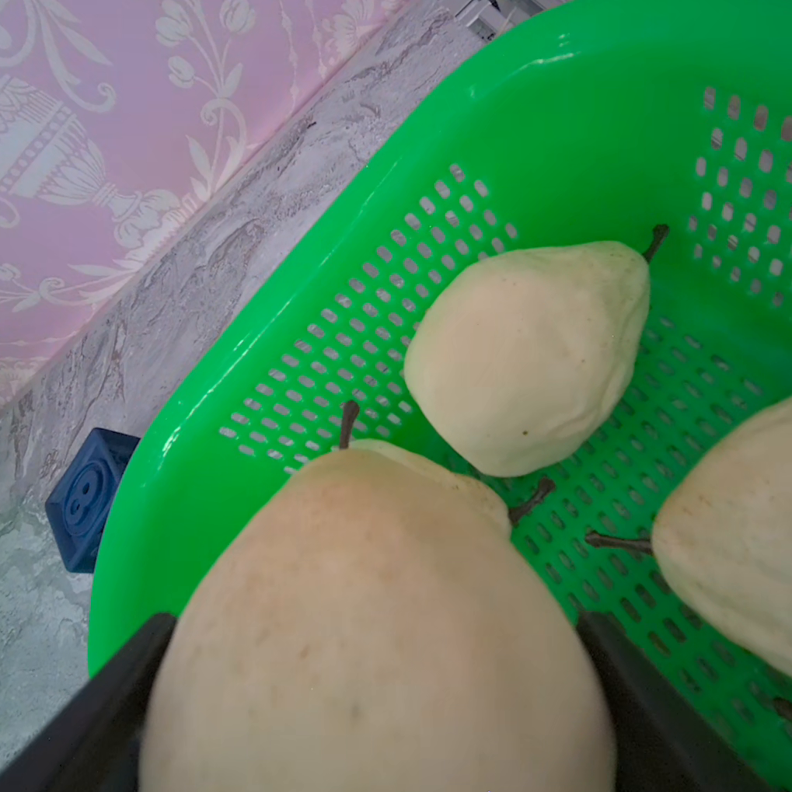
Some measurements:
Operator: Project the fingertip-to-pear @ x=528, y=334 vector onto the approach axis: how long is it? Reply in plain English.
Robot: 7.8 cm in the pointing direction.
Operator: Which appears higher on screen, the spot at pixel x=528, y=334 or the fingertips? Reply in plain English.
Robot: The spot at pixel x=528, y=334 is higher in the photo.
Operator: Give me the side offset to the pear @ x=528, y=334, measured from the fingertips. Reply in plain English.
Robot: Approximately 4.5 cm to the right.
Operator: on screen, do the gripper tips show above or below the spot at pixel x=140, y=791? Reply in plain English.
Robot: In the shot, the gripper tips are above the spot at pixel x=140, y=791.
